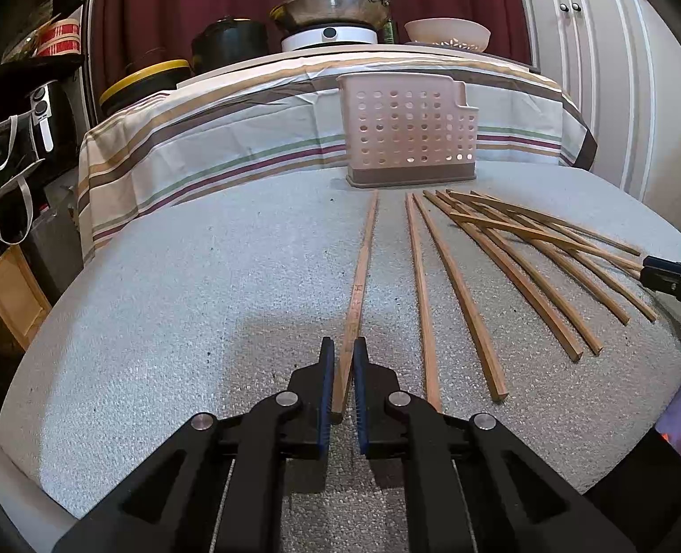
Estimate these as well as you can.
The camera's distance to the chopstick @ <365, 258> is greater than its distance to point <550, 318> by 3 in.
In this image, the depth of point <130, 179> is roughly 18 in.
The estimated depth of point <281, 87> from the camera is 16 in.
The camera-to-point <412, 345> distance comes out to 5 in.
